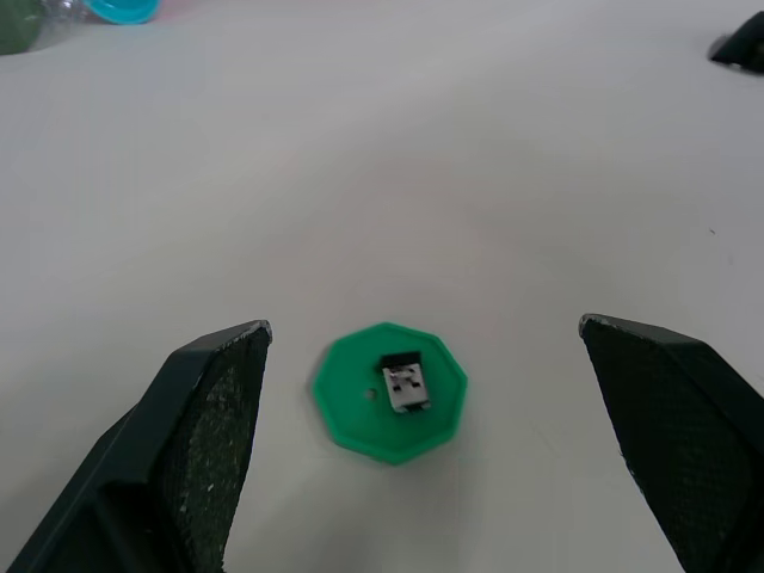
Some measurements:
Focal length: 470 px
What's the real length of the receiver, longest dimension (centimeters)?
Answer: 2.0
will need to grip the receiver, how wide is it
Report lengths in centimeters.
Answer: 1.3
